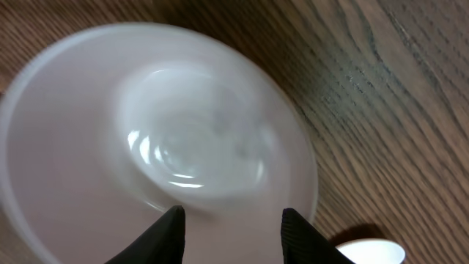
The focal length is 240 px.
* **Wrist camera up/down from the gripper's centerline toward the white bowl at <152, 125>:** up
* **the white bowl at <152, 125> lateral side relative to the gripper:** left
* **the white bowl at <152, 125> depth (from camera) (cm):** 12.9
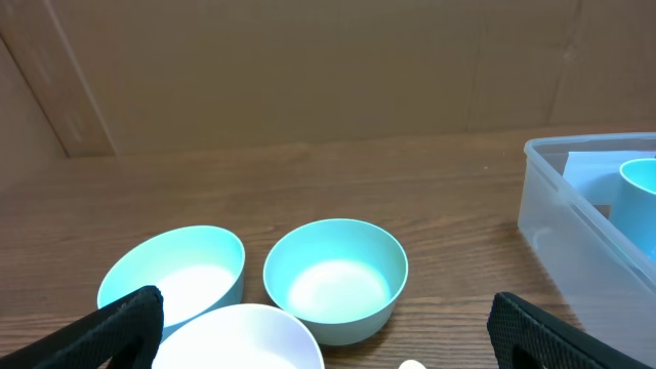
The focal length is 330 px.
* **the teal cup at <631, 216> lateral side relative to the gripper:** right
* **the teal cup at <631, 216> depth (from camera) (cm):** 28.2
